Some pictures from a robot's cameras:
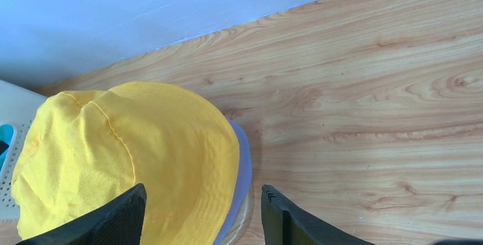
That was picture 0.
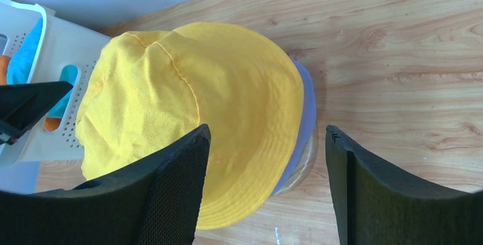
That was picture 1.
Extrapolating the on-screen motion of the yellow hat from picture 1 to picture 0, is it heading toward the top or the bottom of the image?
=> the bottom
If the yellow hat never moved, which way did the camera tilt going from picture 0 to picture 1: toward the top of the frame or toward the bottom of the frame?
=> toward the bottom of the frame
